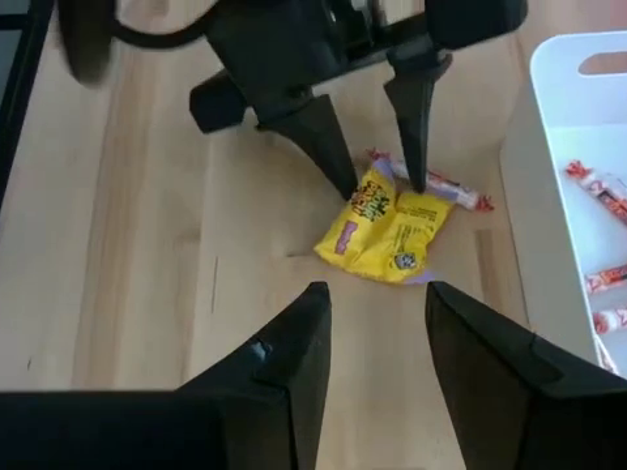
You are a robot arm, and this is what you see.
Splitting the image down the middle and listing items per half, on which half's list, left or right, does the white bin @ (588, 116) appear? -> right
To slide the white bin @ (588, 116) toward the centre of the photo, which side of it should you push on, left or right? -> right
